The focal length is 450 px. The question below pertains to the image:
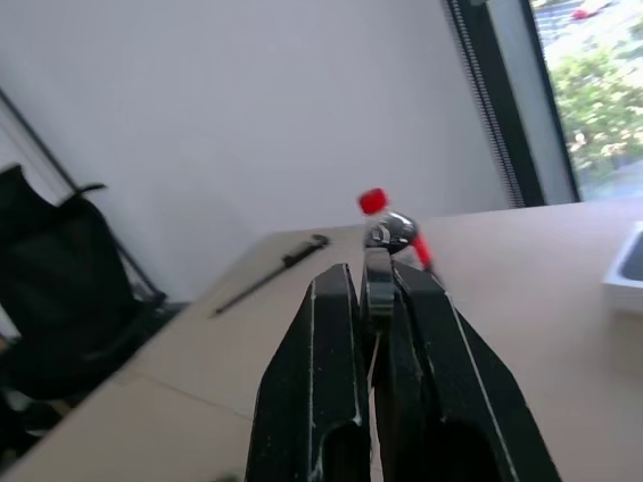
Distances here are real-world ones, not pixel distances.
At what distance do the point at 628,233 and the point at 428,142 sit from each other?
459 mm

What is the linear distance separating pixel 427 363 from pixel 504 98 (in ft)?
2.518

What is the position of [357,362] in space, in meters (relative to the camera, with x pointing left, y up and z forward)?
(-0.005, -0.018, 0.066)

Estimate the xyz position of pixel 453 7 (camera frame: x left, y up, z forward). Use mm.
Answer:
(-208, 368, 705)

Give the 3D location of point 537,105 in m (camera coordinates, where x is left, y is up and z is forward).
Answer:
(-0.384, 0.242, 0.797)

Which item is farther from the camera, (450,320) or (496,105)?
(496,105)

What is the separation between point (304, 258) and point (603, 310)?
46.9cm

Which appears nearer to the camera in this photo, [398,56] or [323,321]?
[323,321]

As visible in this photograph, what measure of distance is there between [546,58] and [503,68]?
23.0 cm

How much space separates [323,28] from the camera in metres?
0.856

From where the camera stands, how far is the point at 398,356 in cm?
6.7

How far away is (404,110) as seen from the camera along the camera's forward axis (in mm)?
853

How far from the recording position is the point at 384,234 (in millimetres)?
456

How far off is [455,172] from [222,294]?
495 millimetres

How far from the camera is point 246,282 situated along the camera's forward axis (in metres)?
0.797

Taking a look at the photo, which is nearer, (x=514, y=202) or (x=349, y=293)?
(x=349, y=293)

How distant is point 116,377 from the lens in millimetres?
734

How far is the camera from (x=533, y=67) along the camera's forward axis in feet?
2.672

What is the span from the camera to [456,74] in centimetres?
77.7

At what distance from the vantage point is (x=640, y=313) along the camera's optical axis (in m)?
0.371

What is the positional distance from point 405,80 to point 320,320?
0.829 metres
